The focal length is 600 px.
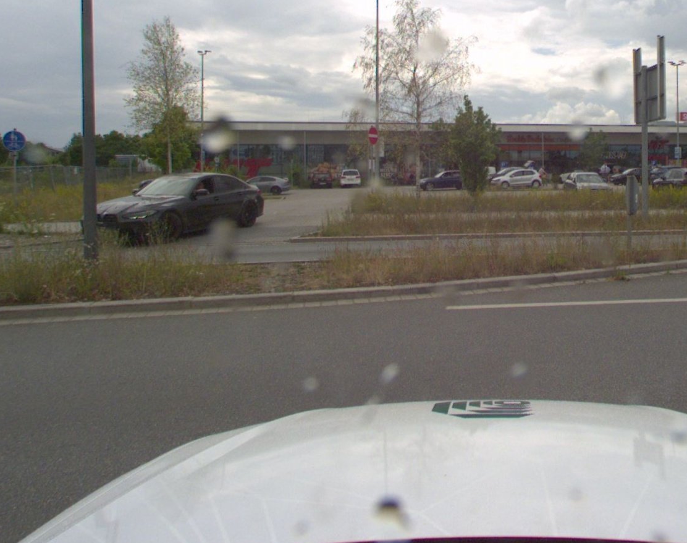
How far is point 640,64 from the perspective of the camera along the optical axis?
1422 cm

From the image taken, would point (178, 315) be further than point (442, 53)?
No

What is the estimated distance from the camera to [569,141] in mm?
66276

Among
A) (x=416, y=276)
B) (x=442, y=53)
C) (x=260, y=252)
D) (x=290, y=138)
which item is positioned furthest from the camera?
(x=290, y=138)

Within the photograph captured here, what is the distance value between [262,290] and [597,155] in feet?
196

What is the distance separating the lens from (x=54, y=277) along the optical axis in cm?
815

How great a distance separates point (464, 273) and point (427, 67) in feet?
48.2

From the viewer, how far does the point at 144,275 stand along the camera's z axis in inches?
310

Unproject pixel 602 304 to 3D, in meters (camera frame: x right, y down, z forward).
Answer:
(2.80, 0.39, 6.19)

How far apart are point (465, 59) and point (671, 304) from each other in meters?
16.6

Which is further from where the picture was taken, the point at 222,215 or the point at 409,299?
the point at 222,215

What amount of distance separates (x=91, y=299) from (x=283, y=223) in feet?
33.5

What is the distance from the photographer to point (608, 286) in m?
6.96

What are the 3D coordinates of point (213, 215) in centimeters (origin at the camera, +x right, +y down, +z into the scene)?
(-292, -137, 1511)

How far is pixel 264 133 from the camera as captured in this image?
65.3m

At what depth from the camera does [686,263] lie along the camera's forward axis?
7.99 m

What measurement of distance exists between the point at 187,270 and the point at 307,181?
193 feet

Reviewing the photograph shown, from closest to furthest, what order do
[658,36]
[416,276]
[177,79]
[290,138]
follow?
[416,276]
[658,36]
[177,79]
[290,138]

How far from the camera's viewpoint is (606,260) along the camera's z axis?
7922 mm

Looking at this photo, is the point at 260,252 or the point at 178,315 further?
the point at 260,252

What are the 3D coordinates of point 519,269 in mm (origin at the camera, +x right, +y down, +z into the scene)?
(2324, -3, 7725)

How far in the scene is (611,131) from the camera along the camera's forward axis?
62157 mm

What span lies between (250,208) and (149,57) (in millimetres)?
8984
